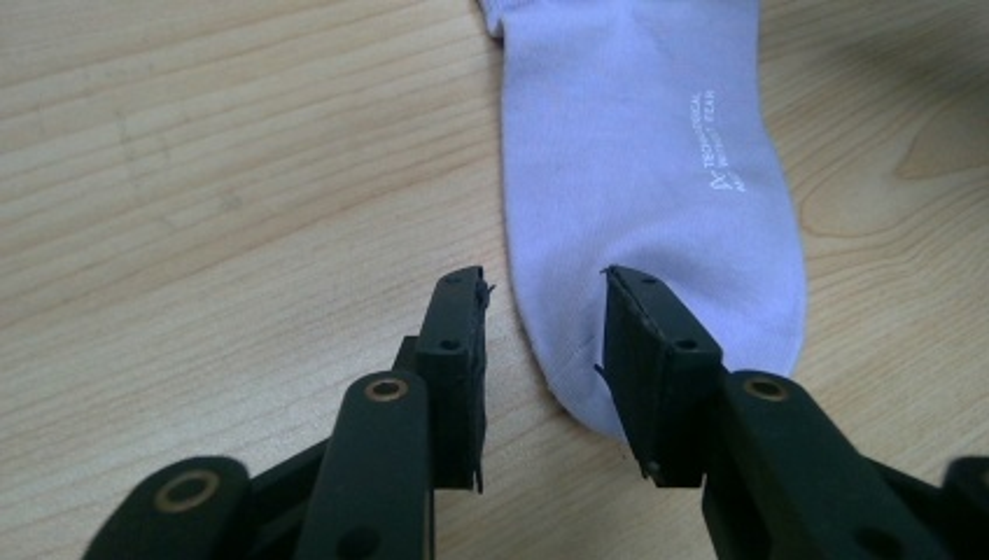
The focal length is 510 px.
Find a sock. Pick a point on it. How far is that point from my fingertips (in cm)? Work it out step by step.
Where the fingertips would meet: at (537, 313), depth ≈ 11.4 cm
Sock: at (647, 185), depth ≈ 14.1 cm
Forward = object depth - fingertip depth = 14.1 - 11.4 = 2.7 cm
Right of the fingertips ≈ 3.3 cm
Down from the fingertips ≈ -3.4 cm
Straight-line distance = √(forward² + right² + down²) = √(2.7² + 3.3² + (-3.4)²) = 5.5 cm
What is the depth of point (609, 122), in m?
0.149
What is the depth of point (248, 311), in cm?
12.2
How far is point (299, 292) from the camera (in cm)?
12.5
